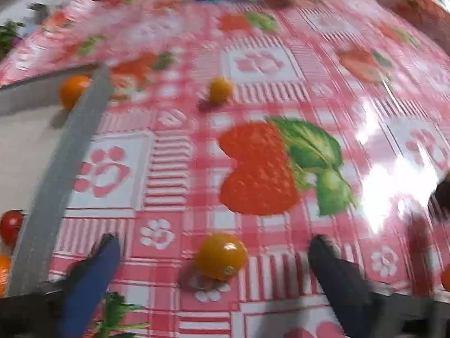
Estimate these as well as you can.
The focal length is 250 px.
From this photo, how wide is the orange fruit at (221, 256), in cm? roughly 2.1 centimetres
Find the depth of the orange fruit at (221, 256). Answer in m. roughly 0.103 metres
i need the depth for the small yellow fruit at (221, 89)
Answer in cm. roughly 18.8 centimetres
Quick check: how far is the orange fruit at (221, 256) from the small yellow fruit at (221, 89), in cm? roughly 13.0 centimetres
